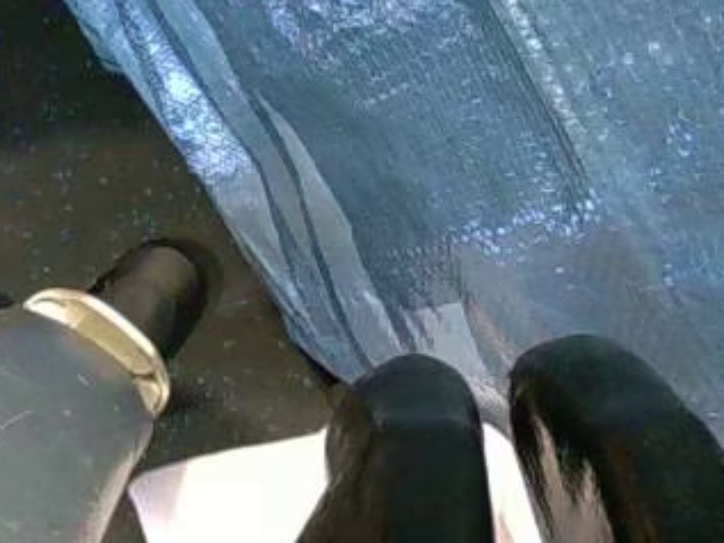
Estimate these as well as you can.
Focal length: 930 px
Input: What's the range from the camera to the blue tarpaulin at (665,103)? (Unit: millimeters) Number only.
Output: 170
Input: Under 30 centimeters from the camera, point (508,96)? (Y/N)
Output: Y.
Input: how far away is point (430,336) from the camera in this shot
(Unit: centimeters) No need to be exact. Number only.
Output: 30
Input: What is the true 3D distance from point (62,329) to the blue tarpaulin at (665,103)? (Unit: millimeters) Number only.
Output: 225
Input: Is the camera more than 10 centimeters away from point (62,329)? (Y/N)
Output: Y.
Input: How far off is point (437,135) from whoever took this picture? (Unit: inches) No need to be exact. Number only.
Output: 9
